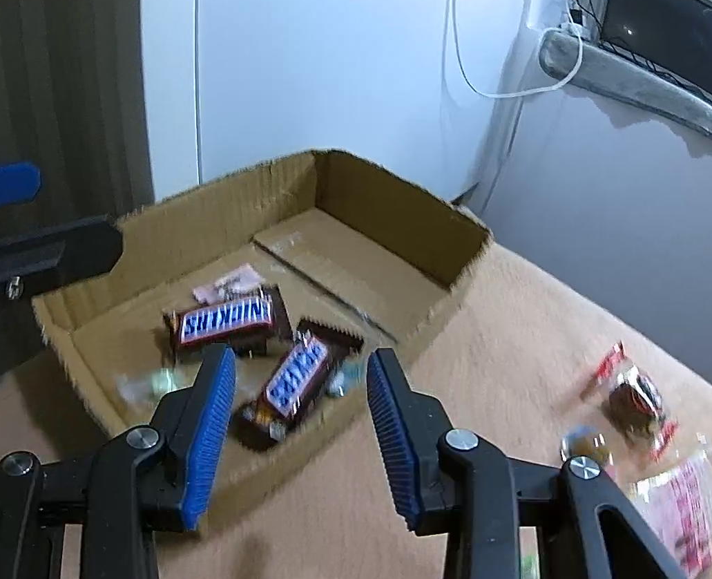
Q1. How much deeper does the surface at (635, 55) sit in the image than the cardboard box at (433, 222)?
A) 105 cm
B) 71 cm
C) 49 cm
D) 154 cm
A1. B

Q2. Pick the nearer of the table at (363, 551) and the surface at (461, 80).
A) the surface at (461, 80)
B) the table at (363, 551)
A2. B

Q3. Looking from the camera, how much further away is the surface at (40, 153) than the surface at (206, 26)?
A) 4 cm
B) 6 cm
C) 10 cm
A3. B

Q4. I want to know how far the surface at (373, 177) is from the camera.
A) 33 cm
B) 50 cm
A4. A

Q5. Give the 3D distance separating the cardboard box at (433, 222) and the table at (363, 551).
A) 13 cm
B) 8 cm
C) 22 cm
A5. C

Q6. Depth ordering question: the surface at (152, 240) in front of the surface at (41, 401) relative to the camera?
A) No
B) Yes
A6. A

